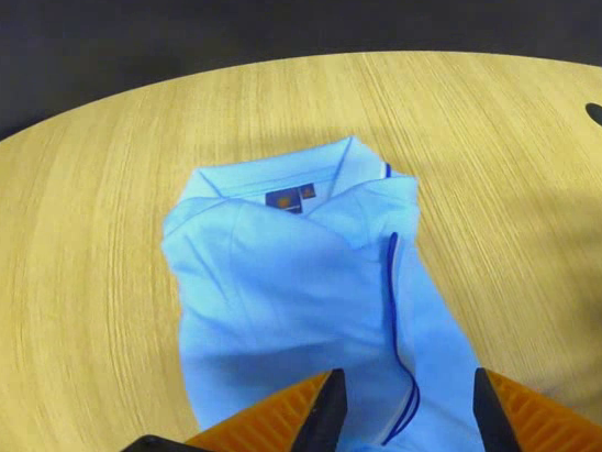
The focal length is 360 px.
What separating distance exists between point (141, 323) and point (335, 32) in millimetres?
370

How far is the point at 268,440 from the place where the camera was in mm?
93

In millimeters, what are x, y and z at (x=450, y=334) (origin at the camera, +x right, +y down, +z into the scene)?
(95, 83, 206)

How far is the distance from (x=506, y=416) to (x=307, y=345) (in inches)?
5.35

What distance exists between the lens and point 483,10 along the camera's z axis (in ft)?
0.981

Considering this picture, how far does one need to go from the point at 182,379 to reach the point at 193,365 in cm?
2.7

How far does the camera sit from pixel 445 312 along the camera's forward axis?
0.215 metres

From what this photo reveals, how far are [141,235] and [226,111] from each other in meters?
0.167

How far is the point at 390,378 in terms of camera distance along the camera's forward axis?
0.190 m

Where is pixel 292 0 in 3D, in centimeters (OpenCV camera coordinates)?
(-3.1, -25.7, 29.4)

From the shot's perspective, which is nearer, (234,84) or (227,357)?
(227,357)

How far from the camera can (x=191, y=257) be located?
24.5 centimetres

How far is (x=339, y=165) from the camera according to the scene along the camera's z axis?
0.937 feet

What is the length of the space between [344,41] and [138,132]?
25.6 cm

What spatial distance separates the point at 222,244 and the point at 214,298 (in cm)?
4.3

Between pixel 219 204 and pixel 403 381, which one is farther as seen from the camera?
pixel 219 204

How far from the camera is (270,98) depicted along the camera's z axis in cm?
35.4

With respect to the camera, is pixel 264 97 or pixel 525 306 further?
pixel 264 97

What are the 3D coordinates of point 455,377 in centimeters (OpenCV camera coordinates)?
(9.1, 11.1, 18.8)

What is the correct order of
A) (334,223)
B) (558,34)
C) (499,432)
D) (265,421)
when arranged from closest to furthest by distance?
(499,432), (265,421), (334,223), (558,34)

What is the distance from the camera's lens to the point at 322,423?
0.107m

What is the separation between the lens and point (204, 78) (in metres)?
0.384

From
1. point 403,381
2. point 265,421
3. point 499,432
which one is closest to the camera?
point 499,432
